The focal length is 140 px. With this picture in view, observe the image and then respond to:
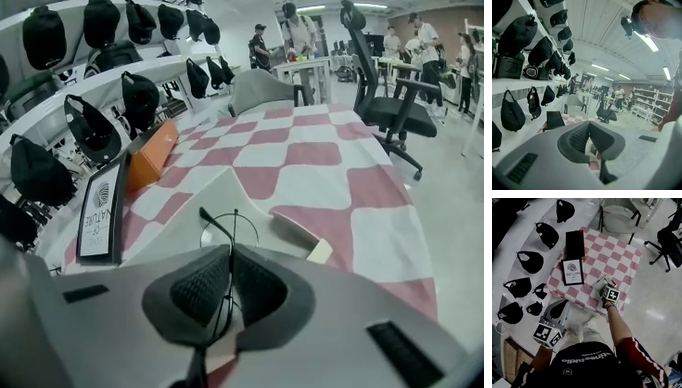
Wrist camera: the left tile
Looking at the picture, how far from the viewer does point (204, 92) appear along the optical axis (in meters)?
0.748

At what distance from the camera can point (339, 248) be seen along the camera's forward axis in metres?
0.111

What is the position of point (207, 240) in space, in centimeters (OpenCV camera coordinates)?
(-3.7, 5.2, 14.8)

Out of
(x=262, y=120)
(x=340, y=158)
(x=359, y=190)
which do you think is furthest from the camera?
(x=262, y=120)

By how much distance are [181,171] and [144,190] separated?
3.95 inches

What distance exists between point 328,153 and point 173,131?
1.427 feet

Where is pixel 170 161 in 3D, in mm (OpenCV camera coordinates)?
(-194, -86, 341)

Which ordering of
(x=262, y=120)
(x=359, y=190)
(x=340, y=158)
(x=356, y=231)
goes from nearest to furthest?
(x=356, y=231), (x=359, y=190), (x=340, y=158), (x=262, y=120)

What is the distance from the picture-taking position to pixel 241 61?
3060 mm

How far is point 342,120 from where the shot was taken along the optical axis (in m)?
0.241

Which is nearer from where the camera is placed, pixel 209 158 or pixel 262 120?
pixel 209 158

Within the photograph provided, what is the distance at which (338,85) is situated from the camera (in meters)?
2.518

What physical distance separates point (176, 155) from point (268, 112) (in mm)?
296

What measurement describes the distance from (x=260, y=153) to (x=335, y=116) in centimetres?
20.7

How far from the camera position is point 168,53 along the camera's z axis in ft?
2.791

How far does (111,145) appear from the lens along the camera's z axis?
1.148 ft

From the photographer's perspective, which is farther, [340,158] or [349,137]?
[349,137]

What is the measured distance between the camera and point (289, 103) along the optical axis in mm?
892

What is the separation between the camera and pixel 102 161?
1.077 feet

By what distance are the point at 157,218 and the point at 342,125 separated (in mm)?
380

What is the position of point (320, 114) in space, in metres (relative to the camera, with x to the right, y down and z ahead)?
(0.194, -0.189, 0.283)

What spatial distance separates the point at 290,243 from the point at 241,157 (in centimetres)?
17.4
